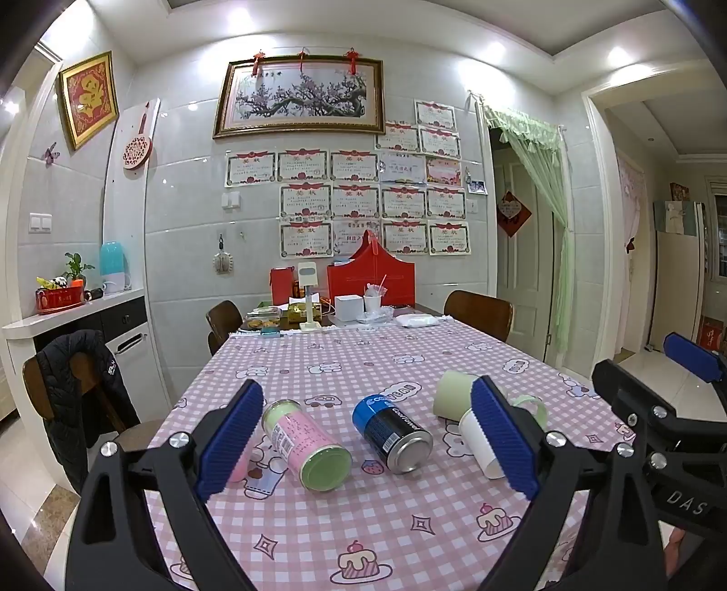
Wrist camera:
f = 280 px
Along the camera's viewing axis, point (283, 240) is 139.1 cm out.
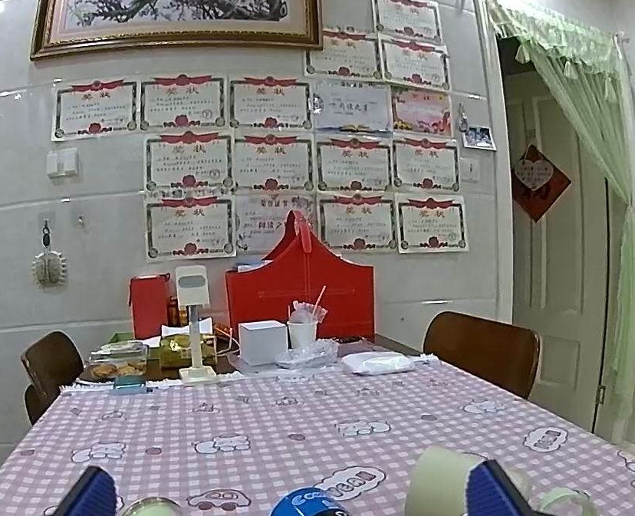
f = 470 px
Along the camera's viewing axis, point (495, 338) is 107.3 cm out.
